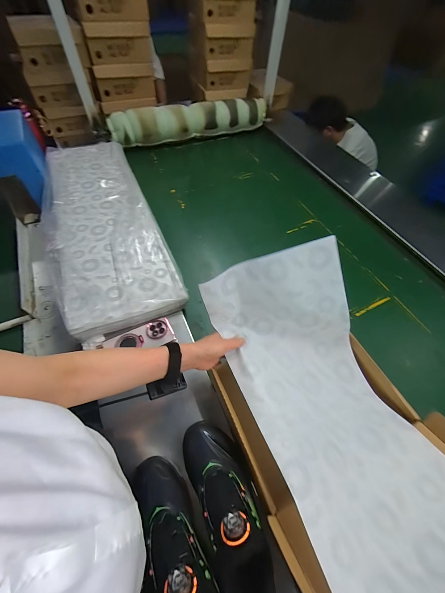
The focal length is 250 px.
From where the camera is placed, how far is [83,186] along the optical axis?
0.911 metres

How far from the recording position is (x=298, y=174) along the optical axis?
1080 millimetres

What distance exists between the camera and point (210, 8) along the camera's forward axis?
43.07 inches

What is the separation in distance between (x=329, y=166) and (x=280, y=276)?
1.513 m

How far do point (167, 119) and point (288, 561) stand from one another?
1473 millimetres

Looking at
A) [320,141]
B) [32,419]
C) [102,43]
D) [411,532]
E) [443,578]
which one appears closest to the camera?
[32,419]

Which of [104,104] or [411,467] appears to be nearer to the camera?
[411,467]

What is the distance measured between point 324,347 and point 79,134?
1.384m

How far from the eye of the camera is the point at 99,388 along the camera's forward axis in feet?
1.218

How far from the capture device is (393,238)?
857 mm

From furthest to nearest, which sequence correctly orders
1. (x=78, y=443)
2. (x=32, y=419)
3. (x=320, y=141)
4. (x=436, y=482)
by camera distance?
(x=320, y=141), (x=436, y=482), (x=78, y=443), (x=32, y=419)

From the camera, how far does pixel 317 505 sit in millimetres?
345

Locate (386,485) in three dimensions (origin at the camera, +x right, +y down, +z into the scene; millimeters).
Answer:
(256, 295, 389)

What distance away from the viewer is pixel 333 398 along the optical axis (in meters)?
0.482

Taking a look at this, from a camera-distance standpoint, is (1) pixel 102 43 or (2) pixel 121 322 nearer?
(2) pixel 121 322

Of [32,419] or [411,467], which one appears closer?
[32,419]

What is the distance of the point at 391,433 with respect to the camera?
0.443 m

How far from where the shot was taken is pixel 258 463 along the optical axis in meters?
0.444

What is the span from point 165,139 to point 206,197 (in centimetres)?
44.0

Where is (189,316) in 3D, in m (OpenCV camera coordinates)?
(-0.092, 0.055, 0.687)

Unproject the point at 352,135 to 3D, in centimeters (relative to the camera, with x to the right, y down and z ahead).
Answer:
(75.1, -93.2, 144.0)

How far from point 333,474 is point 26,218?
1184mm

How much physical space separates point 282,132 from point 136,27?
85.9cm
